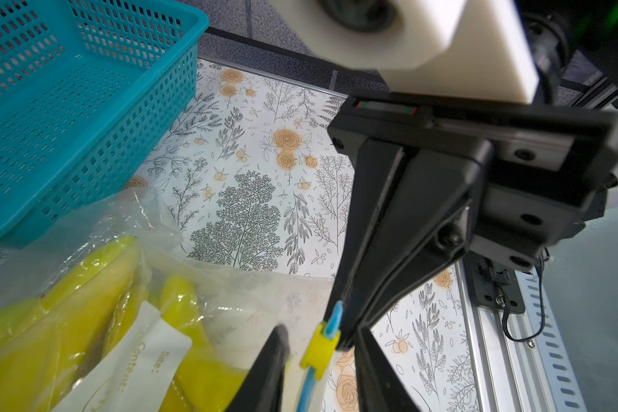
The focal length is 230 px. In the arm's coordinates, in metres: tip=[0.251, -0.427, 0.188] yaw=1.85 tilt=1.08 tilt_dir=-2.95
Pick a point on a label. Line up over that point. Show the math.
Label: at (126, 384)
Where the gripper would land: (317, 335)
Error right in the picture ~ -0.114 m
Error up in the picture ~ -0.016 m
Picture right, in the arm's axes = (cos(yaw), sin(yaw)) = (cos(1.85), sin(1.85)) = (-0.276, 0.961)
Picture up, in the arm's axes = (-sin(yaw), cos(yaw)) = (-0.961, -0.276)
Move = error right * picture right + error up * picture up = -0.114 * (-0.276, 0.961) + (-0.016) * (-0.961, -0.276) = (0.047, -0.105) m
New position = tip + move = (0.251, -0.427) + (0.047, -0.105) = (0.298, -0.532) m
Distance to move = sqrt(0.047**2 + (-0.105)**2) = 0.115 m
Already lined up (within 0.02 m)? 0.115 >= 0.02, so no
